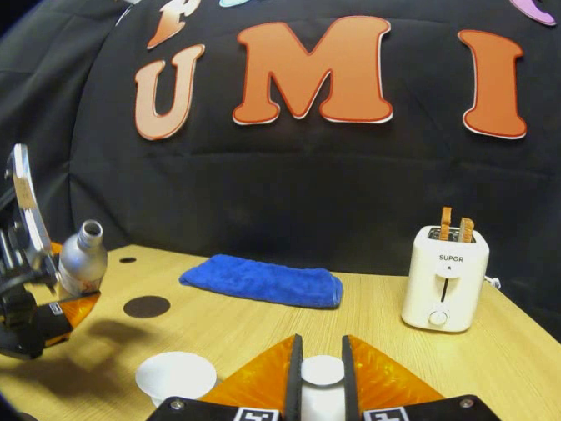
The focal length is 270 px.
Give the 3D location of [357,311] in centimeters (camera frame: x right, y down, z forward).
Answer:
(14.2, 21.9, 46.1)

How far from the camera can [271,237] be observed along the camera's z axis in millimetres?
695

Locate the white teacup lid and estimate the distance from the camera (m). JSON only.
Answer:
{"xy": [323, 371], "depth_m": 0.108}

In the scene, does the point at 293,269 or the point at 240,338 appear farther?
the point at 293,269

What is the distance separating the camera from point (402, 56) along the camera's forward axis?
1.487 feet

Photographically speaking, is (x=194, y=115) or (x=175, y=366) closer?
(x=175, y=366)

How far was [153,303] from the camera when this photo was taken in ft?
1.59

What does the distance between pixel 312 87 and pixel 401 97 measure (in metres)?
0.20

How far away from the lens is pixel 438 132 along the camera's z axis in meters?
0.47

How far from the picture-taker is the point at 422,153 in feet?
1.63

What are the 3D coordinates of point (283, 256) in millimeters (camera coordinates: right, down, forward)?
(5, 137, 695)

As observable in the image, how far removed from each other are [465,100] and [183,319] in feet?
2.46

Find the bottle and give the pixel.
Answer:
(81, 267)

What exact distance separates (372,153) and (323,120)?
0.14m

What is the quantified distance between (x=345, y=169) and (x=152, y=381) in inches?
22.03

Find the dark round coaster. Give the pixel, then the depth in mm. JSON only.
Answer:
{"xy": [147, 306], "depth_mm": 471}

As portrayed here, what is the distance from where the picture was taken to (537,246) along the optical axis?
0.40m

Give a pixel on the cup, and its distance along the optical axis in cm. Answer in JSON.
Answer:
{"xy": [175, 375], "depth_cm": 19.0}

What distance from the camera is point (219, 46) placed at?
641 millimetres

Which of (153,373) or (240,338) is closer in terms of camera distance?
(153,373)

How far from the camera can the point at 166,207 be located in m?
0.82
